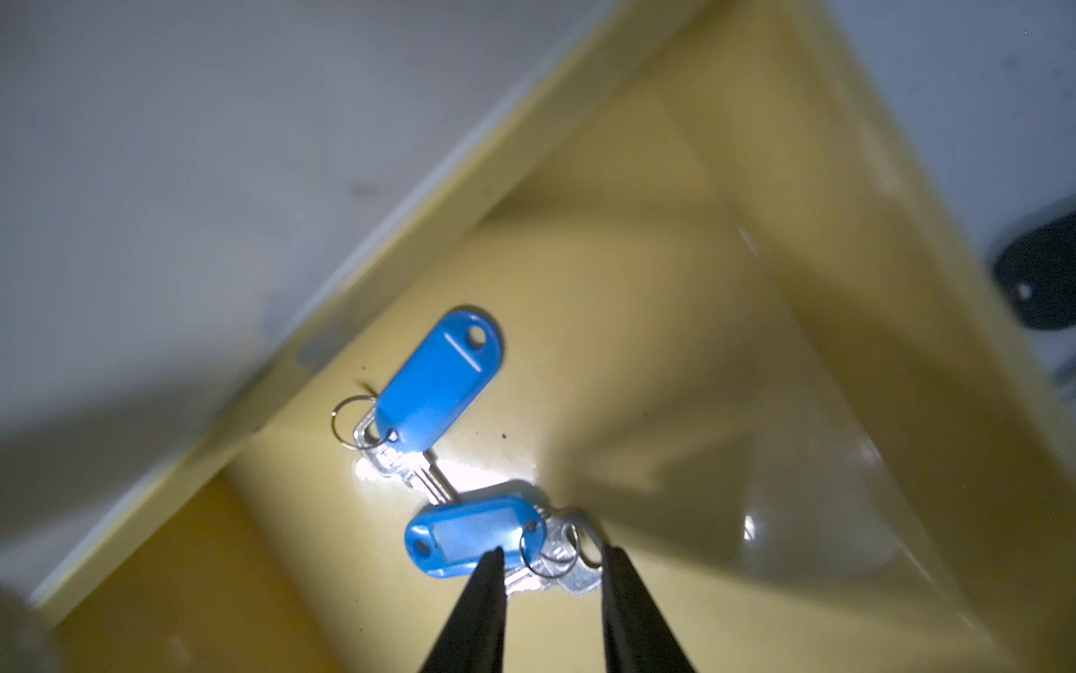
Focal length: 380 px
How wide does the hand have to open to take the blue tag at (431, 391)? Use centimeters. About 2.4 centimeters
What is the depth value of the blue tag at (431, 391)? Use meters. About 0.120 meters
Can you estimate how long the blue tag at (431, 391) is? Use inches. About 2.1 inches
